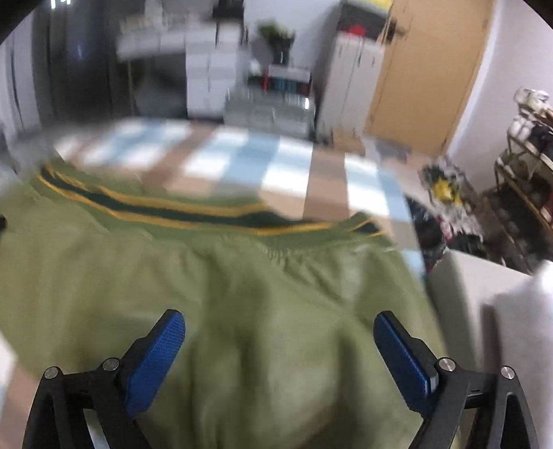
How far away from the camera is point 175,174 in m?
0.320

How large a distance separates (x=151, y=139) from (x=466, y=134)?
2.117 meters

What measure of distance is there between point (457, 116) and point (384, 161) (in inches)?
35.02

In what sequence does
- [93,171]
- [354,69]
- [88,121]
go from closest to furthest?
1. [93,171]
2. [354,69]
3. [88,121]

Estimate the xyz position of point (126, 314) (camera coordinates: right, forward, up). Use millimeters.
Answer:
(-100, 131, -57)

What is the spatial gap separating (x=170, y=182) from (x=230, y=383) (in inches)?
10.64

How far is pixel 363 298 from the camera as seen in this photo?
0.509ft

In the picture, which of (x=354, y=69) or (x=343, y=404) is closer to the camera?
(x=343, y=404)

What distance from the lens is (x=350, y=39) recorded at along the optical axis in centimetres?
95.0

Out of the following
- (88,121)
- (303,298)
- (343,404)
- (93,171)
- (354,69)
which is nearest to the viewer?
(343,404)

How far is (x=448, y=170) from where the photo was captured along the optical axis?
4.567 feet

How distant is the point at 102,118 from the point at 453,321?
7.032 feet

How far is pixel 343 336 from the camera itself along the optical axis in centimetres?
13.3

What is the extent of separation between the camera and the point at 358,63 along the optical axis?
3.394ft

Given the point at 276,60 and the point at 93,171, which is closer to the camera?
the point at 93,171

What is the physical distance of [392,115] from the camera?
1.591 m

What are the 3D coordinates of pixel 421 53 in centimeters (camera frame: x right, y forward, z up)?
(102.0, 120.1, 125.2)

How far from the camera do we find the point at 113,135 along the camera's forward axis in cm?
40.0

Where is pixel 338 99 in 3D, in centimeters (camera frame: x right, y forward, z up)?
(34.0, 120.6, 69.9)

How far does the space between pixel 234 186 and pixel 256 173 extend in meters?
0.045

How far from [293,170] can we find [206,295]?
0.256 metres

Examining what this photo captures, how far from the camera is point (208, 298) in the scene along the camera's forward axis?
0.152 meters

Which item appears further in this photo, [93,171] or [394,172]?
[394,172]
